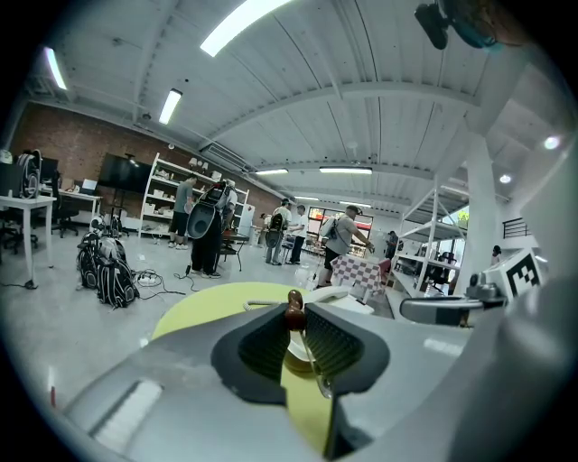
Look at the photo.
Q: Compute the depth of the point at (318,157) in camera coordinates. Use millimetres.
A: Approximately 2837 mm
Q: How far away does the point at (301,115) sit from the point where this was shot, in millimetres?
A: Approximately 1731 mm
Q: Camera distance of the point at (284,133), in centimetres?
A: Approximately 228 cm
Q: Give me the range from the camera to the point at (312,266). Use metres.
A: Approximately 3.49 m
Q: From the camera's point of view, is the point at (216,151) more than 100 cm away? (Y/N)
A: Y
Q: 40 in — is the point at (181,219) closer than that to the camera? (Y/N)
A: N
